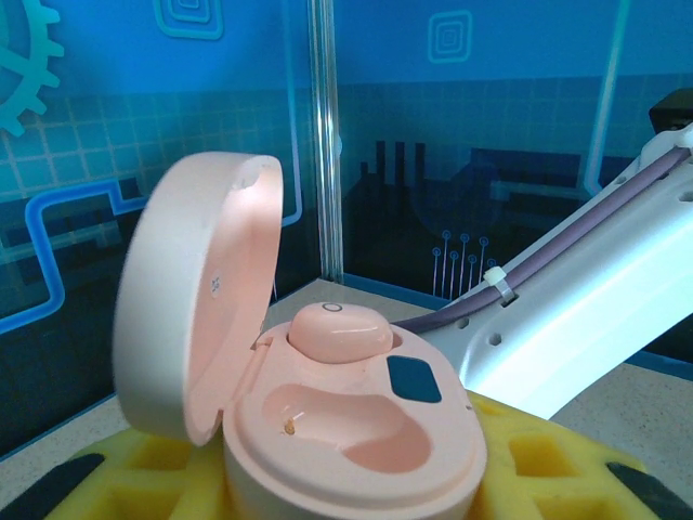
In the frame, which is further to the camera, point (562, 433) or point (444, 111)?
point (444, 111)

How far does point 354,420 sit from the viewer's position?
0.205 ft

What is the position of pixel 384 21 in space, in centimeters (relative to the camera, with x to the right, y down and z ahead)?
(6.9, -42.4, 74.6)

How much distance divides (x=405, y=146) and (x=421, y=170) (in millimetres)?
55

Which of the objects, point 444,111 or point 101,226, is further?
point 444,111

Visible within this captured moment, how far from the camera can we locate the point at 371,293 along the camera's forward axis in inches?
37.05

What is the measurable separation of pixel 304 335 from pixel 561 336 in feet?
0.421

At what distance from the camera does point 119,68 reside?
1.810 ft

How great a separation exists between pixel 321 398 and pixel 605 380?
66.5cm

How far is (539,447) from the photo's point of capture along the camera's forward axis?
65 millimetres

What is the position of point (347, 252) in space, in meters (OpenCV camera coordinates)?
(0.001, -0.015, 0.981)

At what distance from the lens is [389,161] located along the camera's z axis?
836 millimetres

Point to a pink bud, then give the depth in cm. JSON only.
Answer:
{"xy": [338, 330], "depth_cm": 7.8}

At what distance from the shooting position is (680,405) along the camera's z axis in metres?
0.544

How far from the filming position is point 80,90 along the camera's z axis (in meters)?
0.519

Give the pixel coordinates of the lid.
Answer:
(195, 293)

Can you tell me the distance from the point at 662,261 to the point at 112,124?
61.5 centimetres

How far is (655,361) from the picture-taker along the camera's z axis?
652 millimetres
